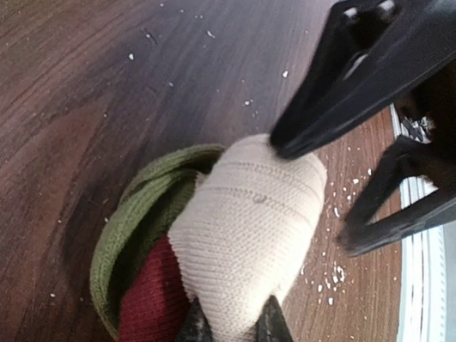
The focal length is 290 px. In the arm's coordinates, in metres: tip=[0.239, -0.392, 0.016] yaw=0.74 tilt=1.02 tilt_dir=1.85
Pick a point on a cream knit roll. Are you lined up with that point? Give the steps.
Cream knit roll: at (241, 235)
Where the gripper would land if lowered vertically: (209, 304)
Error right in the picture ≈ -0.014 m (measured parallel to the ground, though from here the point appears right of the landing spot)
Error up in the picture ≈ 0.021 m
Picture right, in the arm's axes = (cos(yaw), sin(yaw)) = (cos(0.74), sin(0.74)) = (0.738, 0.674)
Picture up, in the arm's axes = (-sin(yaw), cos(yaw)) = (-0.674, 0.738)
Move = error right × picture right + error up × picture up = -0.014 × (0.738, 0.674) + 0.021 × (-0.674, 0.738) = (-0.024, 0.006) m
Goal = tip + move = (0.239, -0.392) + (-0.024, 0.006) = (0.215, -0.386) m
Length of the move = √((-0.024)² + 0.006²) = 0.025 m
Lined up (within 0.02 m)? 0.025 ≥ 0.02, so no
